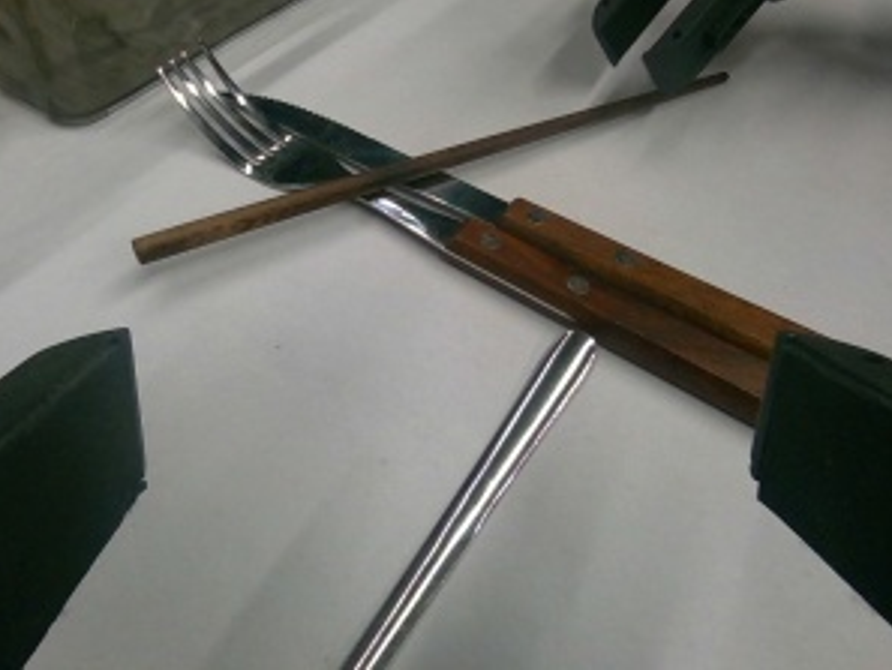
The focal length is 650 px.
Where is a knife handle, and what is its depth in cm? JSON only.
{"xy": [695, 359], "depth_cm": 16.0}
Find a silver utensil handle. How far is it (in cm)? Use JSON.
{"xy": [566, 362], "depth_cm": 16.7}
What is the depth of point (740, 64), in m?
0.29
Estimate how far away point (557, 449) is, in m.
0.15
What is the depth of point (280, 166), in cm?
20.1
